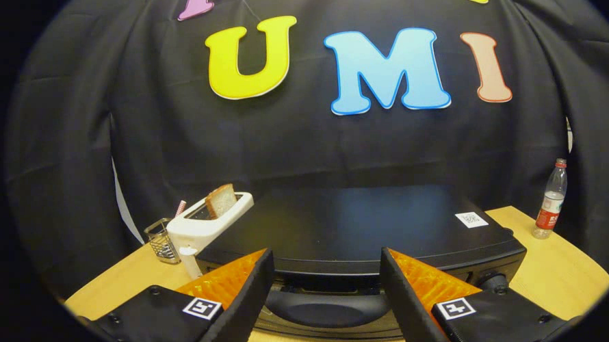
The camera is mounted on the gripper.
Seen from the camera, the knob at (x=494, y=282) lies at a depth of 4 in.
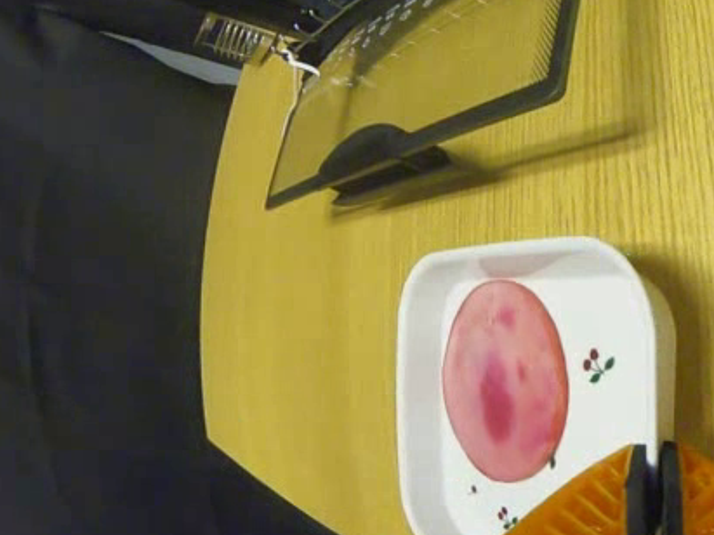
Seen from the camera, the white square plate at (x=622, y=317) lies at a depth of 6 in.
